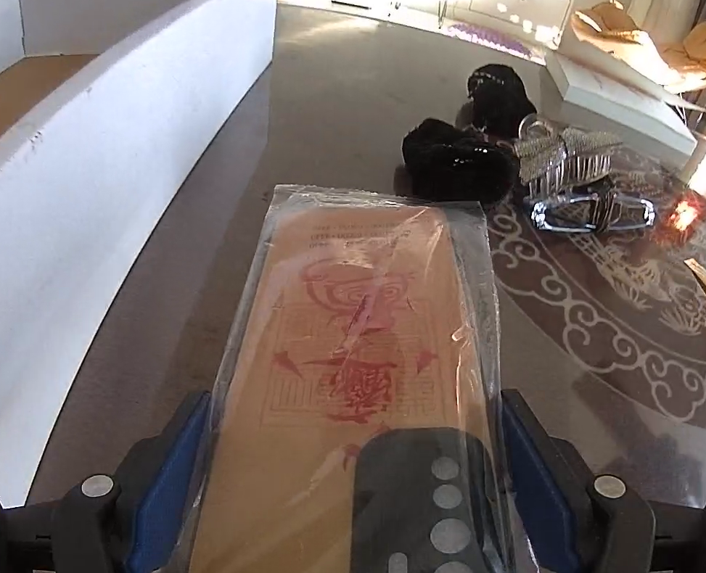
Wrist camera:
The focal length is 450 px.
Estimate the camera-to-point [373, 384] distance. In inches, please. about 5 inches
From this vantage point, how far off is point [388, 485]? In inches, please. about 4 inches
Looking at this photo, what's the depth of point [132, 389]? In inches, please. about 7 inches
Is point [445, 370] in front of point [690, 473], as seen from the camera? yes
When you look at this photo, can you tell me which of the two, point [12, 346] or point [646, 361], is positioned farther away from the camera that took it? point [646, 361]
